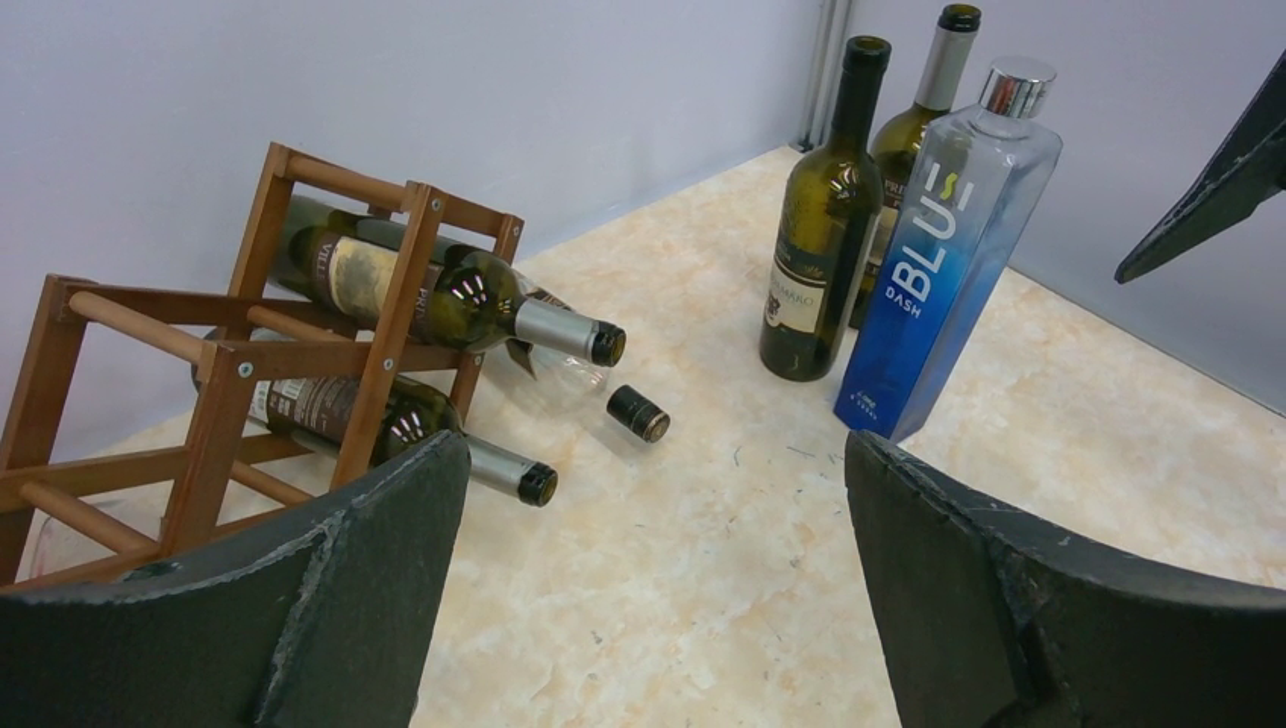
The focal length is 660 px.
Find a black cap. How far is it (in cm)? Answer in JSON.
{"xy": [631, 408], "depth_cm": 53.2}
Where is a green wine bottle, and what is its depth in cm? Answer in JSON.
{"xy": [475, 311], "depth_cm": 43.8}
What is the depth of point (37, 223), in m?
0.460
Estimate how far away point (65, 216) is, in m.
0.468
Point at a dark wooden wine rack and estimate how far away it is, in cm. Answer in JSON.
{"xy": [216, 458], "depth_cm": 31.7}
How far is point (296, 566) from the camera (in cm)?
7.9
